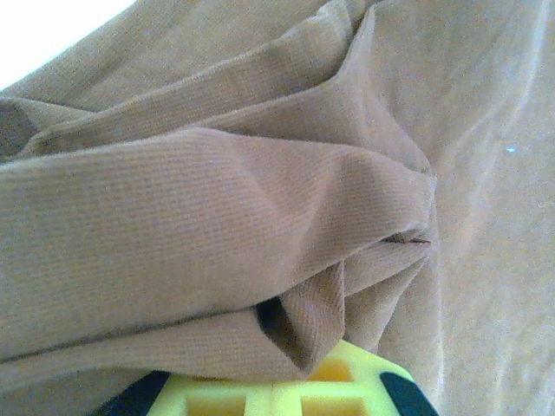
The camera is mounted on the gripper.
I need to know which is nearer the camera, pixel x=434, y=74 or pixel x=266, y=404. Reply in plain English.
Between pixel x=266, y=404 and pixel x=434, y=74, the nearer to the camera turns out to be pixel x=266, y=404.

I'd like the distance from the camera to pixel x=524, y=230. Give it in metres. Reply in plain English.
The distance from the camera to pixel x=524, y=230 is 0.166 m.

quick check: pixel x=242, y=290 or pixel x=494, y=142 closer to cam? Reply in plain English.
In this photo, of pixel x=242, y=290 and pixel x=494, y=142, the one closer to the camera is pixel x=242, y=290.

